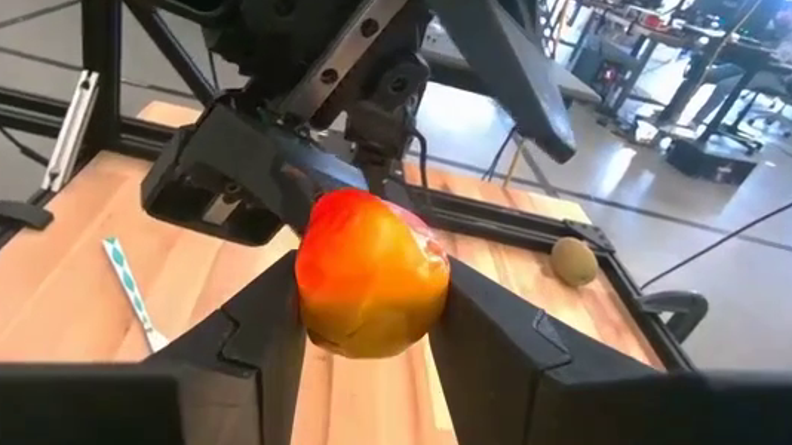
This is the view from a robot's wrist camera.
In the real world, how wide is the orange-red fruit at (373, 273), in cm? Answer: Approximately 2.9 centimeters.
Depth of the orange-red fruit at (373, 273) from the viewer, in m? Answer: Around 0.084 meters.
